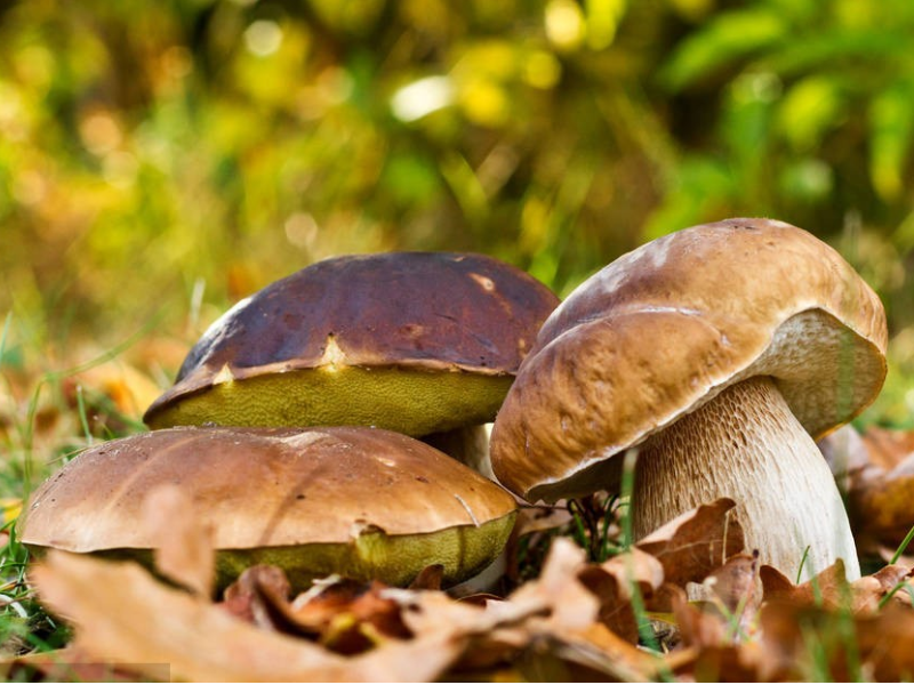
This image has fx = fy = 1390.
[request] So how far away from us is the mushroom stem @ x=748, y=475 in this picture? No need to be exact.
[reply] I'd estimate 40 centimetres.
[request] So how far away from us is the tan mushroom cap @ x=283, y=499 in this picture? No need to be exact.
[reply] I'd estimate 36 centimetres.
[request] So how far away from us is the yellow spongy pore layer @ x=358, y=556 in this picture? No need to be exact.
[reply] I'd estimate 36 centimetres.
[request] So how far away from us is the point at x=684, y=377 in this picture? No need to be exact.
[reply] I'd estimate 36 centimetres.
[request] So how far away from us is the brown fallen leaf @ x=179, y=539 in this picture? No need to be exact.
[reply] I'd estimate 31 centimetres.
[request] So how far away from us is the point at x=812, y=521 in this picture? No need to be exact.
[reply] I'd estimate 40 centimetres.
